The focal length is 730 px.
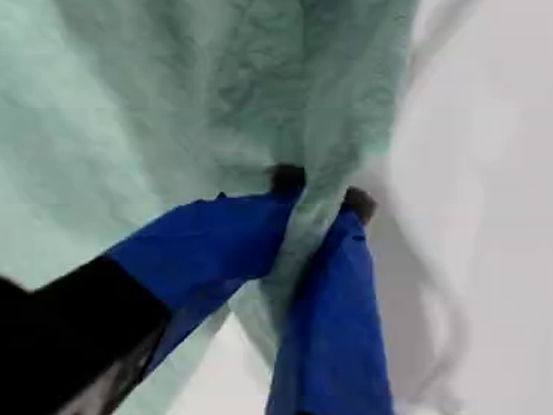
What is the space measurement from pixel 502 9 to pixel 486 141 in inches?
1.38

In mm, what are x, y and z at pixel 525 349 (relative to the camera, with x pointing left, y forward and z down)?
(-79, 229, 45)

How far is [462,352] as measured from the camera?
238mm

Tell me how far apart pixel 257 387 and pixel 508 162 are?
132mm

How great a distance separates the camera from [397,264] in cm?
22.7

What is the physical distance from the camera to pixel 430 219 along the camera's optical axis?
21.5cm

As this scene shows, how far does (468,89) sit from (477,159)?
2.1cm

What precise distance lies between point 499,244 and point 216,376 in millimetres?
123

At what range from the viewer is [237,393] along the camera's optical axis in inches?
11.03

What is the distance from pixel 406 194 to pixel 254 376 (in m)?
0.101

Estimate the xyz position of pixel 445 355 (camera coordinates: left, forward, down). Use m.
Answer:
(-0.056, 0.241, 0.050)

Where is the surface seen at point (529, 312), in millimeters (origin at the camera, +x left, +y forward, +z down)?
(-78, 222, 32)

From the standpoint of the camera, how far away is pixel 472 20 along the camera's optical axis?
181 mm

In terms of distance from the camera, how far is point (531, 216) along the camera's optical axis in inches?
8.03

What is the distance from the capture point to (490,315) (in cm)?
22.7

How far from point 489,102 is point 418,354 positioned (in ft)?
0.307

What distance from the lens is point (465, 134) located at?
0.645 feet

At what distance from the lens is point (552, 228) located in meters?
0.204
